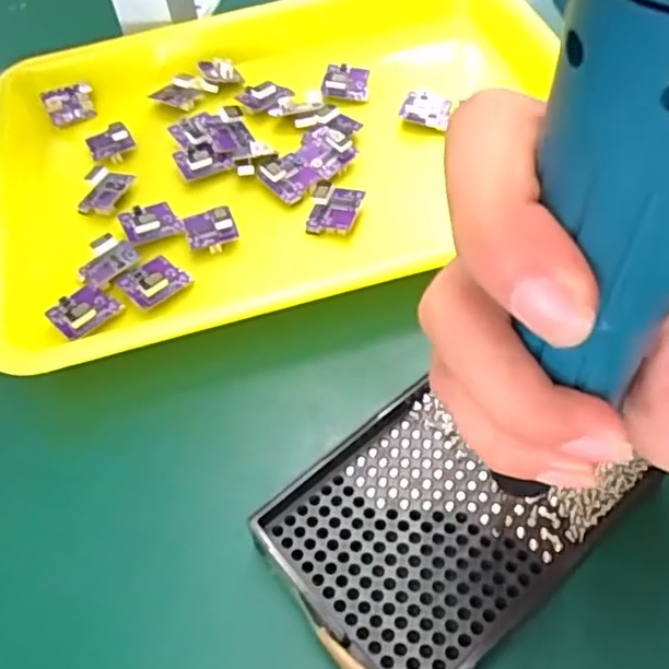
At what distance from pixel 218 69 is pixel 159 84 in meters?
0.040

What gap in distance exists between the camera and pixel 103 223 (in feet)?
1.244

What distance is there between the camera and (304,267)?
1.175 ft

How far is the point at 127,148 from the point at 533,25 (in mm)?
268

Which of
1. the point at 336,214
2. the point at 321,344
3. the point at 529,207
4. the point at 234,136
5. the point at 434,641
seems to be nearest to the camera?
the point at 529,207

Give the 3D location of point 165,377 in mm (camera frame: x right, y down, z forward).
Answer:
(-79, 20, 326)

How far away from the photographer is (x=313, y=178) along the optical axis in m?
0.380

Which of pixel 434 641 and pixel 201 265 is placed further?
pixel 201 265

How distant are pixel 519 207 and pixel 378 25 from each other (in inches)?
14.87

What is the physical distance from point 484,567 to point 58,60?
0.389 meters

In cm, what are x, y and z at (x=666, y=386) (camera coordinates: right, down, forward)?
(7.4, 1.2, 15.5)

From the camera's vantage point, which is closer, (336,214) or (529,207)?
(529,207)

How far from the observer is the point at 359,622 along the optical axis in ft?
0.789

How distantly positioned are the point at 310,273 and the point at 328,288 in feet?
0.149

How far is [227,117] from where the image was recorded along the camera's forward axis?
395 mm

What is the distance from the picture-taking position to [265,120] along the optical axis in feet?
1.356

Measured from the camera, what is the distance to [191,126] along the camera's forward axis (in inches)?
15.64

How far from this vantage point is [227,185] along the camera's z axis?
385mm

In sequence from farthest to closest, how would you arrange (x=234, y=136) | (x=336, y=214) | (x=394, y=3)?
1. (x=394, y=3)
2. (x=234, y=136)
3. (x=336, y=214)

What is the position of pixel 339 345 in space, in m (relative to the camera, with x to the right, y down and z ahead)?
(0.002, 0.005, 0.325)

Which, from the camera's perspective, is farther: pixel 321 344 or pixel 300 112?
pixel 300 112

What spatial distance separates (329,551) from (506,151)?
0.576 feet

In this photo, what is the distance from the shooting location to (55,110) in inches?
17.05
